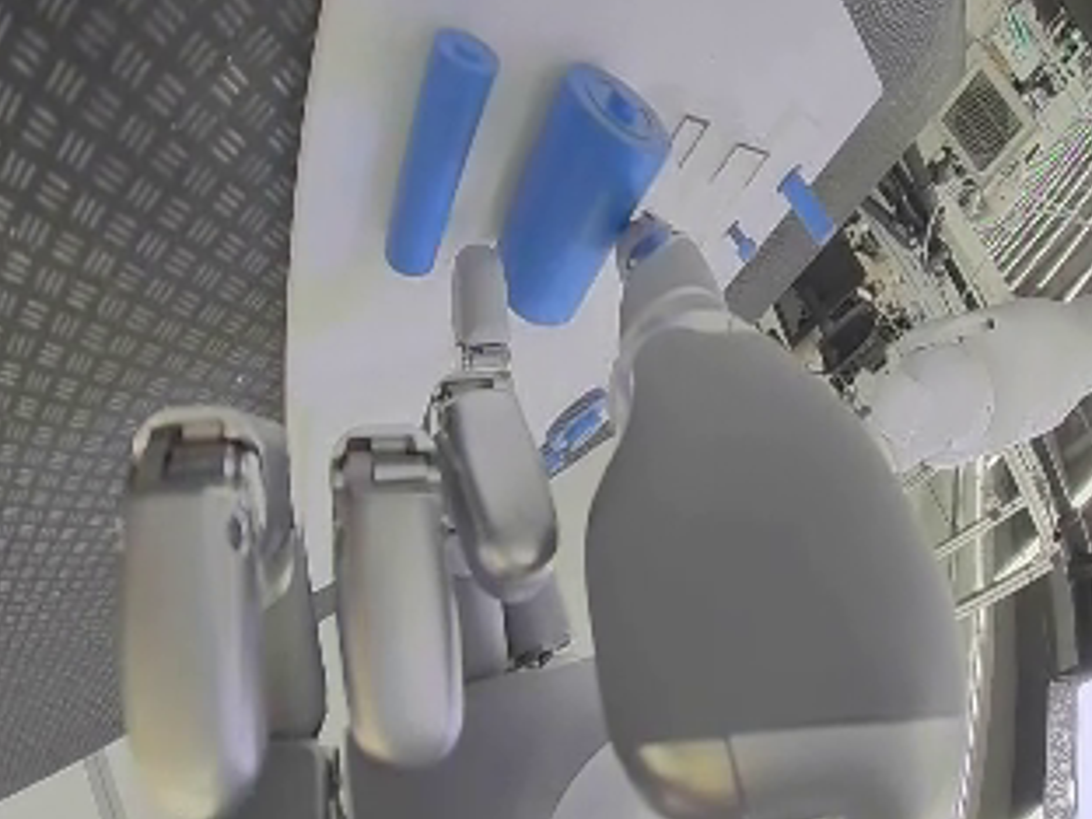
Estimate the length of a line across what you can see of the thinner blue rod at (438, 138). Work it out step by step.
True size ≈ 5.0 cm
Edge pixels: (396, 272), (471, 35)
Size in the image = √((471 - 396)² + (272 - 35)²) = 249 px
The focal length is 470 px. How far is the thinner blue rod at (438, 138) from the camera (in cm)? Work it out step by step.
Depth = focal length · true size / size in the image = 470 · 5.0 / 249 = 9.4 cm
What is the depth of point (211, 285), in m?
0.095
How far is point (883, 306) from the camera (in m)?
1.577
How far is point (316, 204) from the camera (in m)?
0.100
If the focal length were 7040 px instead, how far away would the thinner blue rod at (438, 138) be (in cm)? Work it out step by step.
Depth = focal length · true size / size in the image = 7040 · 5.0 / 249 = 141.4 cm
